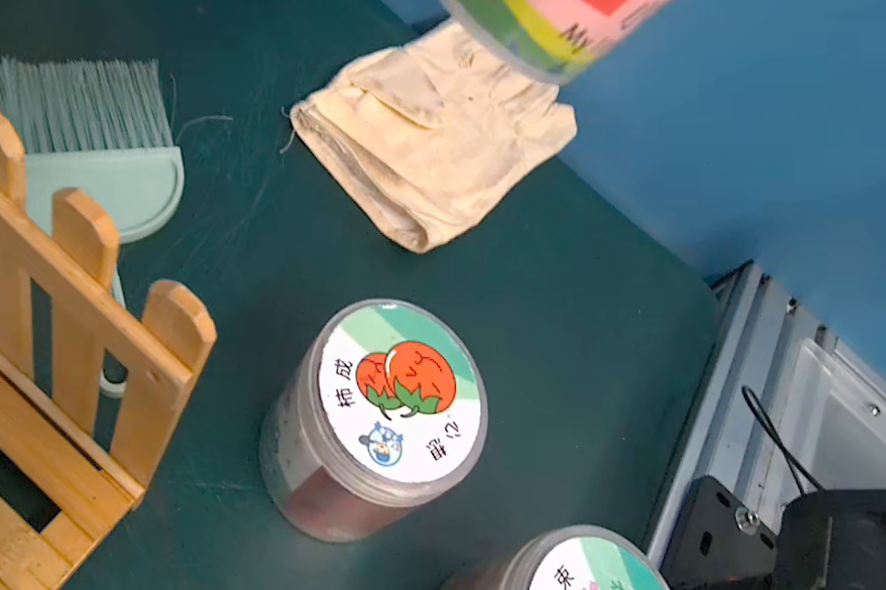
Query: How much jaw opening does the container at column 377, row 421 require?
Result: About 3.0 inches
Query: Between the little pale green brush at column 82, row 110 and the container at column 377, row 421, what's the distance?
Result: About 9.4 inches
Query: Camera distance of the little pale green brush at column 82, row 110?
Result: About 14.9 inches
